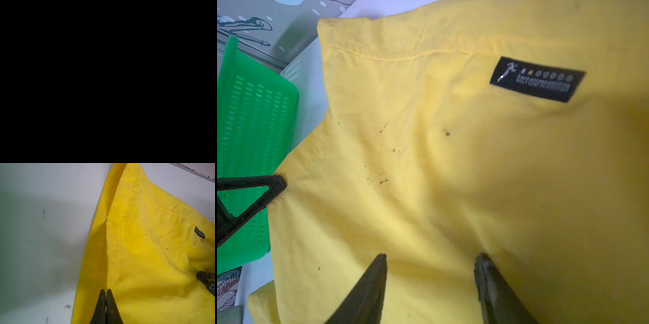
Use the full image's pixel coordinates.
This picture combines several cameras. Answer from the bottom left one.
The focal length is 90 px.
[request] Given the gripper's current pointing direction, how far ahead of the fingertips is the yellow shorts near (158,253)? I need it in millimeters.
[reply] around 63 millimeters
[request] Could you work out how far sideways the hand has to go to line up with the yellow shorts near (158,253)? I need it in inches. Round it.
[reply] 4 inches to the right
